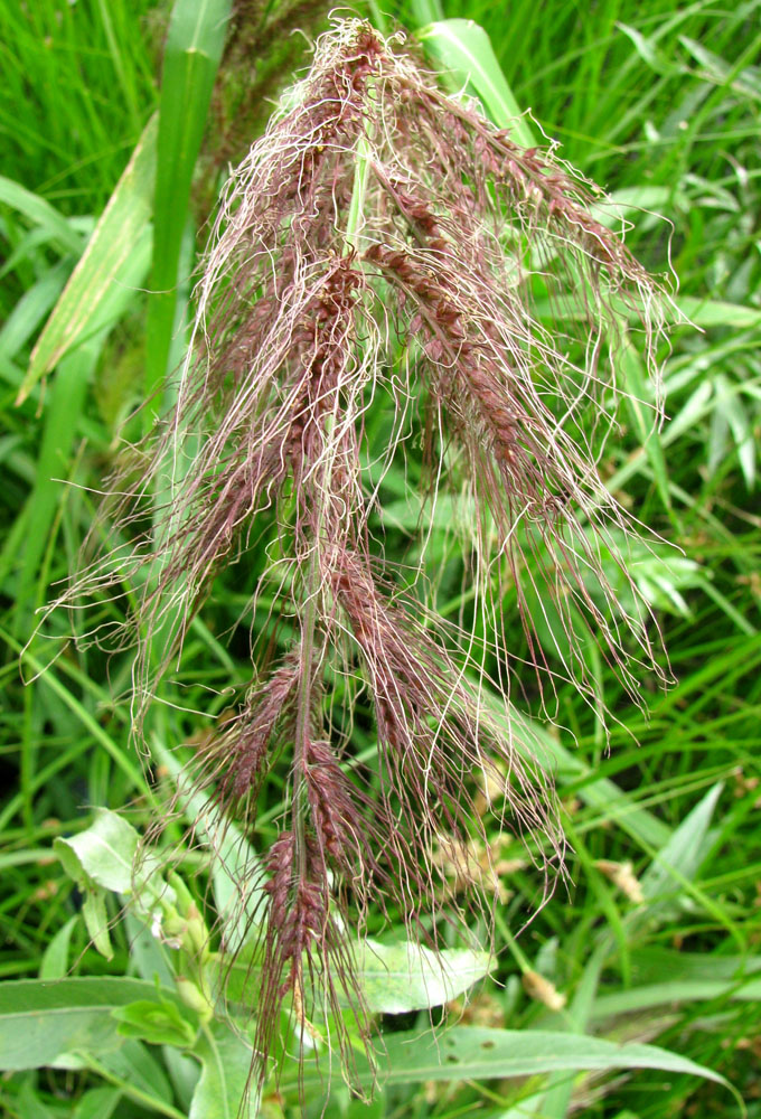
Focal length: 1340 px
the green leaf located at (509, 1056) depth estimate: 29.2 cm.
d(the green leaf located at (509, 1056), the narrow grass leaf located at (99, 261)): 21.3 cm.
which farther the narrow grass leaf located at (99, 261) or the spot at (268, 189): The narrow grass leaf located at (99, 261).
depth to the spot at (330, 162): 23.6 cm.
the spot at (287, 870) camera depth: 21.2 cm.
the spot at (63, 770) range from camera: 42.5 cm.
